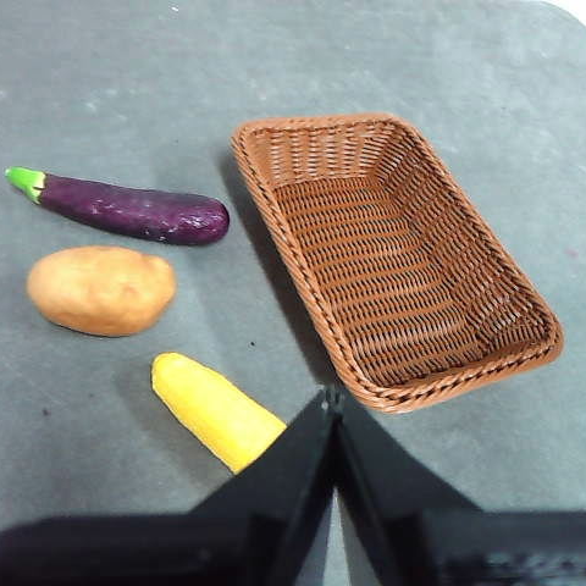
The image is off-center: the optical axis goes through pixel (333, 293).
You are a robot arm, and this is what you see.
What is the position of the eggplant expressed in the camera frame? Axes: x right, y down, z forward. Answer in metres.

-0.160, -0.065, 0.436

